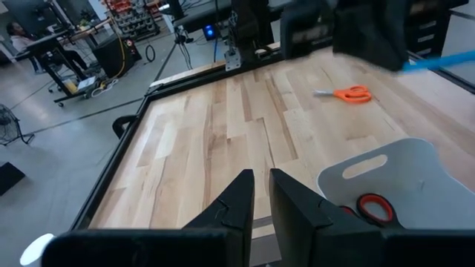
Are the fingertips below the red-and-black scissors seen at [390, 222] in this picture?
no
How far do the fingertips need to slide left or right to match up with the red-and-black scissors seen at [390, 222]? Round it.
17 cm right
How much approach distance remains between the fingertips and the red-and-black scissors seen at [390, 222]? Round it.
13 cm
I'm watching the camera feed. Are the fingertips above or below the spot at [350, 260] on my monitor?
above
